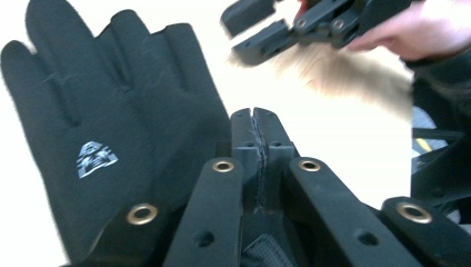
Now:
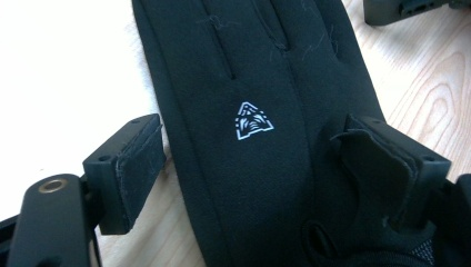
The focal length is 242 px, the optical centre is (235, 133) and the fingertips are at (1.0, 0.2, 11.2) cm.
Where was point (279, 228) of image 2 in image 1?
[144, 249]
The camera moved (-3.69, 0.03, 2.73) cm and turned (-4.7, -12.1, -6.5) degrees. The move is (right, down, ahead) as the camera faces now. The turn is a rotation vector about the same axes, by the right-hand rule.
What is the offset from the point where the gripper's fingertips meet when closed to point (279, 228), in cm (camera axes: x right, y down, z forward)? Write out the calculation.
Match in image 1: (144, 249)
Lens distortion: small
Corrected for the turn = (144, 249) rotated by (4.7, 12.1, 6.5) degrees = (191, 212)
Shift in x = 191 - 279 = -88 px
Pixels from centre = 191 - 235 = -44 px
Depth = (focal length * move right - pixels from centre * move ahead) / shift = (242 * (-3.69) - (-44) * 2.73) / (-88) = (-892.98 - (-120.12)) / (-88) = -772.86 / (-88) = 8.8 cm
Right of the camera = (x - centre x) * depth / focal length = (279 - 235) * 8.8 / 242 = 1.6 cm
Down from the camera = (y - centre y) * depth / focal length = (228 - 133) * 8.8 / 242 = 3.5 cm
Offset = (right, down, depth) - fingertips = (1.6, 3.5, 8.8) - (1.0, 0.2, 11.2) = (0.6, 3.3, -2.4) cm
Is that point where the fingertips would close? no
